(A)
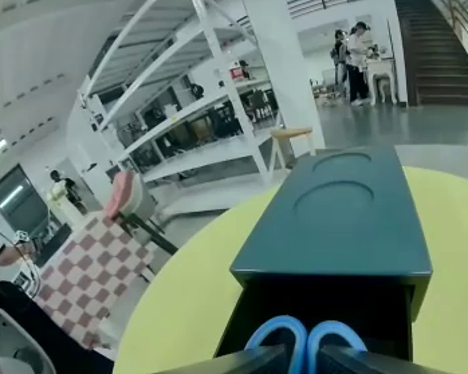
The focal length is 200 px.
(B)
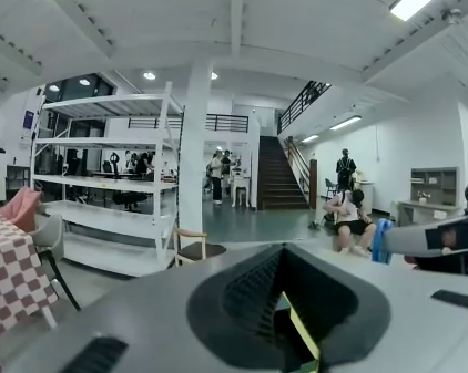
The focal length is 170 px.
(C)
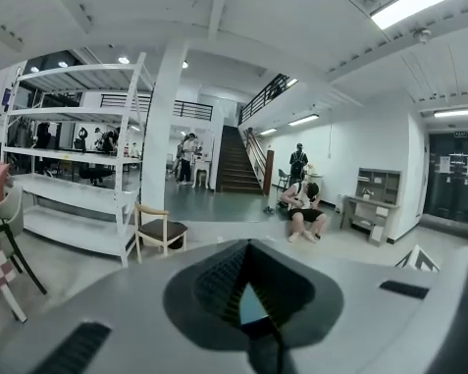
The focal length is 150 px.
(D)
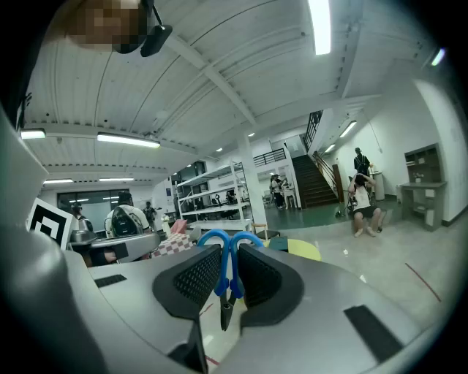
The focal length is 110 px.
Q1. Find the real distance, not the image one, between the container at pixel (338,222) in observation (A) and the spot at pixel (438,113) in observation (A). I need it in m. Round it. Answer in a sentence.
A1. Between the container at pixel (338,222) in observation (A) and the spot at pixel (438,113) in observation (A), the distance is 2.80 meters.

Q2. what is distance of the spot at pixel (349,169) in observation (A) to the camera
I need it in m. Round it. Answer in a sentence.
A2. From where the picture was taken, the spot at pixel (349,169) in observation (A) is about 0.21 meters away.

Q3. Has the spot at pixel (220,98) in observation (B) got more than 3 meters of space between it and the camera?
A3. yes

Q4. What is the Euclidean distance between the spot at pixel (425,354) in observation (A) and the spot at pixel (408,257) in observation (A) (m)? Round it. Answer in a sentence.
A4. The Euclidean distance from the spot at pixel (425,354) in observation (A) to the spot at pixel (408,257) in observation (A) measures 0.09 meters.

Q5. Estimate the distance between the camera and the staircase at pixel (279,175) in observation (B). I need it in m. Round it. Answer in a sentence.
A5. In camera coordinates, the staircase at pixel (279,175) in observation (B) has a depth of 4.18 meters.

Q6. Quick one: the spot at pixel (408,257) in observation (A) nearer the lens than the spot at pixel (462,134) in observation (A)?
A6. yes

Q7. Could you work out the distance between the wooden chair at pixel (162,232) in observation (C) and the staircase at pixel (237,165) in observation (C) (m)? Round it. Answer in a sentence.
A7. The Euclidean distance from the wooden chair at pixel (162,232) in observation (C) to the staircase at pixel (237,165) in observation (C) measures 3.32 meters.

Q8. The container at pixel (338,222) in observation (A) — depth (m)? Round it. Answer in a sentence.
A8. The depth of the container at pixel (338,222) in observation (A) is 0.14 meters.

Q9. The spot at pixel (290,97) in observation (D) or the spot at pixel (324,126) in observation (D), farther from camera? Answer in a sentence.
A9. For the spot at pixel (290,97) in observation (D) versus the spot at pixel (324,126) in observation (D), the deeper object is the spot at pixel (324,126) in observation (D).

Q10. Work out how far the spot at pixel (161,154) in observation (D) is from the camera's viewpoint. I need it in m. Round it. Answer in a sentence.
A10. The spot at pixel (161,154) in observation (D) lies at roughly 2.82 meters from the camera.

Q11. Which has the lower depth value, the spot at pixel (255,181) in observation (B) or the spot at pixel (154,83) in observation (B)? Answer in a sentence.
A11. Of the spot at pixel (154,83) in observation (B) and the spot at pixel (255,181) in observation (B), the one nearer the lens is the spot at pixel (255,181) in observation (B).

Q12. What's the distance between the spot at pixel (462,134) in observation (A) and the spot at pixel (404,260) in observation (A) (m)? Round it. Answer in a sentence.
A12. Taking depth into account, the spot at pixel (462,134) in observation (A) and the spot at pixel (404,260) in observation (A) are 2.00 meters apart.

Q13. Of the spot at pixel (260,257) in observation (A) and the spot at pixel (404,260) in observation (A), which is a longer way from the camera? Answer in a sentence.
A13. Of the two, the spot at pixel (260,257) in observation (A) and the spot at pixel (404,260) in observation (A), the farther is the spot at pixel (260,257) in observation (A).

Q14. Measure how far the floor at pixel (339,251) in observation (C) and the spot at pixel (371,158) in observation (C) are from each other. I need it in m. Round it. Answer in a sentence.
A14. The distance separating the floor at pixel (339,251) in observation (C) and the spot at pixel (371,158) in observation (C) is roughly 1.90 meters.

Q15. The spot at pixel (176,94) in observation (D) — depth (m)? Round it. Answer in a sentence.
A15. The distance from the camera to the spot at pixel (176,94) in observation (D) comes out to 1.22 meters.

